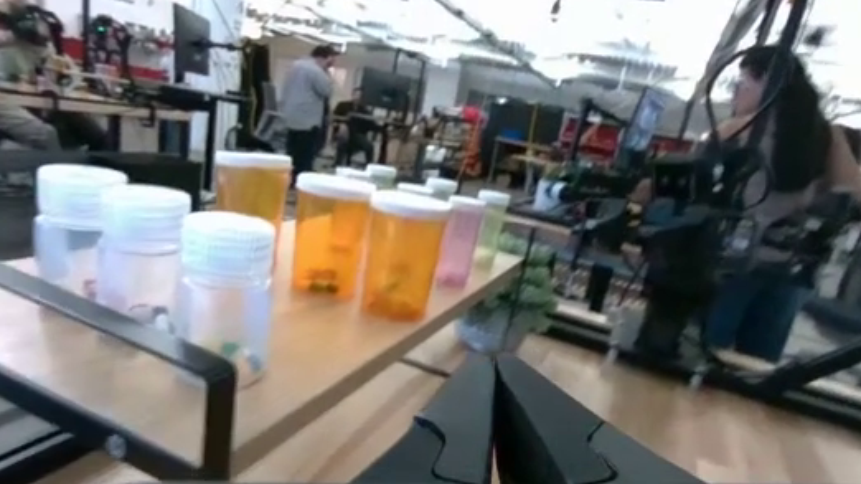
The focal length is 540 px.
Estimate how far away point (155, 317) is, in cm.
22.8
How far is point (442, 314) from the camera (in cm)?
33.7
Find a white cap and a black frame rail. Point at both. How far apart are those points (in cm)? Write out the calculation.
White cap: pixel (73, 185), depth ~ 22.3 cm
Black frame rail: pixel (98, 431), depth ~ 17.3 cm
Gap across the image ~ 10.0 cm
Depth gap = 22.3 - 17.3 = 5.0 cm
Total distance = sqrt(gap across the image**2 + depth gap**2) = sqrt(10.0**2 + 5.0**2) = 11.2 cm
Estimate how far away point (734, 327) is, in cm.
70.0
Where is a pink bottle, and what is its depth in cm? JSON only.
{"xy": [469, 207], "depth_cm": 38.1}
